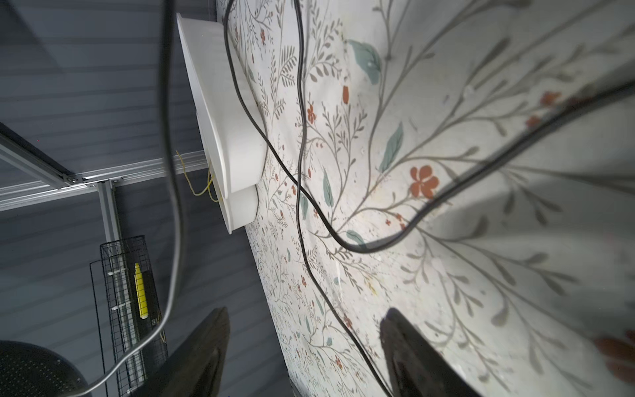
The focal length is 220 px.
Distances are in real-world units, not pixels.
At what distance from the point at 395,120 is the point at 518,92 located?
0.047 metres

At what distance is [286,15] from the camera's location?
0.581ft

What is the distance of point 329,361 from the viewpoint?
0.298 meters

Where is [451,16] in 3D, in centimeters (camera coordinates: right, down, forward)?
(5.1, -5.8, 7.8)

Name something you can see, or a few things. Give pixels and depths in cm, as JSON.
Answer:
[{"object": "yellow marker-like stick", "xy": [141, 292], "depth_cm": 53.3}]

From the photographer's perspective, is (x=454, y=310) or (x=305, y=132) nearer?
(x=454, y=310)

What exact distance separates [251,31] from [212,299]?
709 mm

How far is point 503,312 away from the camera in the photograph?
0.284ft

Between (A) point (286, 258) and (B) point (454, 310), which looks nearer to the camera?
(B) point (454, 310)

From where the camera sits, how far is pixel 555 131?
0.063 meters

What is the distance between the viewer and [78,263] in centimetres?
63.6

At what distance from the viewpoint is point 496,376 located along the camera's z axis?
9.5 cm

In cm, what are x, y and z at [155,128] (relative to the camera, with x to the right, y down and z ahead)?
(-42.5, -17.2, 63.0)

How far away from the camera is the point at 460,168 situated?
8.8cm

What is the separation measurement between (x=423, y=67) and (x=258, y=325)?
809mm

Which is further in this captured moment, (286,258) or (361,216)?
(286,258)

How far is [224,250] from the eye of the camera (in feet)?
2.508

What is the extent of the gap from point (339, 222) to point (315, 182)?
44 mm
